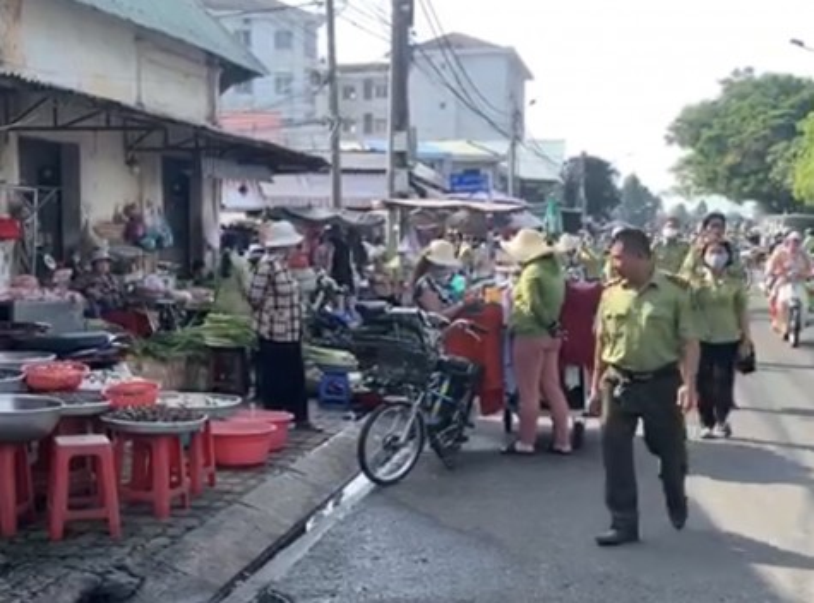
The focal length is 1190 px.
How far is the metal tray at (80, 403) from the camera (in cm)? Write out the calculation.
Edges: (51, 394), (109, 408)
Physical size: about 36.7 cm
Size in pixels = sqrt((109 - 51)^2 + (408 - 394)^2) = 60 px
Distance = focal length * physical size / size in pixels = 1190 * 36.7 / 60 = 727.9 cm
